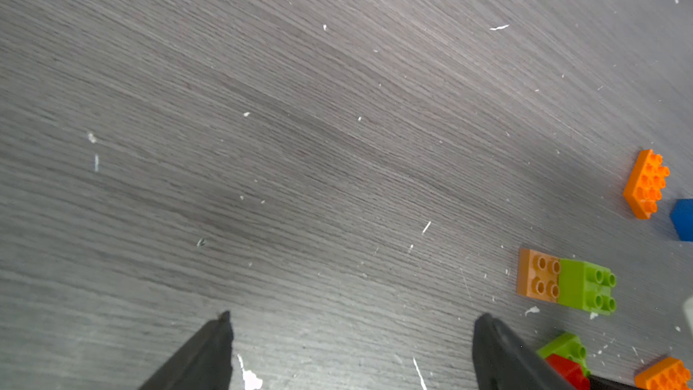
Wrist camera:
- the orange brick @ [649, 176] lateral offset from jaws: right: 11.9 inches
- lateral correction for the lime green square studded brick @ [587, 281]: right
- forward reach from the jaw tips to the orange brick @ [649, 176]: 8.2 inches
- fingers to the lime green square studded brick @ [587, 281] forward along the gripper's axis: 4.0 inches
